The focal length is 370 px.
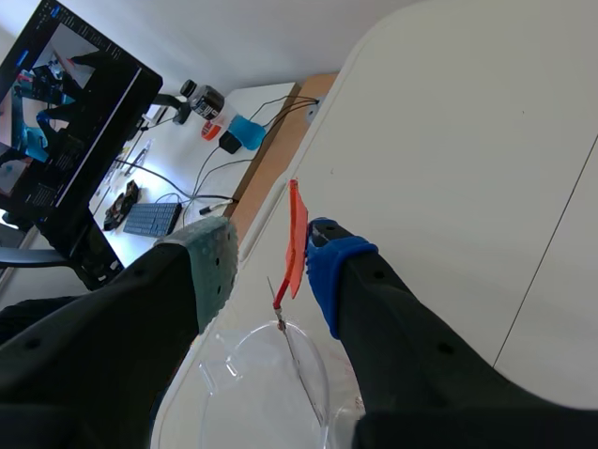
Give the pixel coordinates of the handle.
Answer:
(297,238)

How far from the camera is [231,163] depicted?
39.76 inches

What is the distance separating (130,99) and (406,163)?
3.836 ft

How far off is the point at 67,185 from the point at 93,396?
1334 millimetres

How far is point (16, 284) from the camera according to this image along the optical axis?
275.7cm

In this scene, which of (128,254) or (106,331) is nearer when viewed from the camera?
(106,331)

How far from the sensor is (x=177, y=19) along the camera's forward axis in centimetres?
100.6

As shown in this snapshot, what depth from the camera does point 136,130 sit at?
1846 mm

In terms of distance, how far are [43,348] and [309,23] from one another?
805 millimetres

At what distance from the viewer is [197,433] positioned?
0.335 metres

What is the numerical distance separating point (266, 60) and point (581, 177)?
0.910 m

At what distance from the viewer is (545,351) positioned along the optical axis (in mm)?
188

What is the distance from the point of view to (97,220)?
1.718m

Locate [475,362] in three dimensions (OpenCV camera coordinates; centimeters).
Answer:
(3.1, 2.4, 6.3)

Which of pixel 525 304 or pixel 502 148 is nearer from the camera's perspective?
pixel 525 304

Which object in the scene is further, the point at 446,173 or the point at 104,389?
the point at 446,173

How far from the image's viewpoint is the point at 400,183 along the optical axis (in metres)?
0.299

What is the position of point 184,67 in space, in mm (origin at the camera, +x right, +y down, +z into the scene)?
(-410, -565, 1313)
